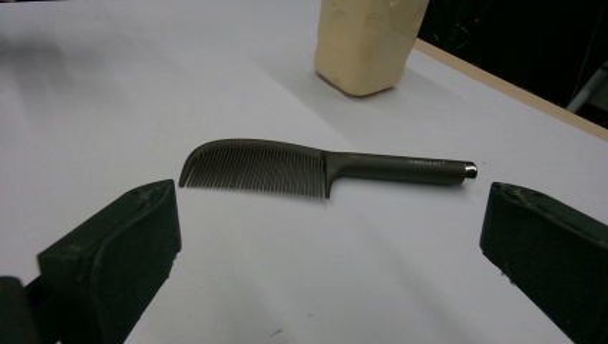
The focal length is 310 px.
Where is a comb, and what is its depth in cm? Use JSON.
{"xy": [244, 164], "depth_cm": 23.0}
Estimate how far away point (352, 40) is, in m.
0.290
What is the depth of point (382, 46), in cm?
28.9
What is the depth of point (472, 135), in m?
0.303
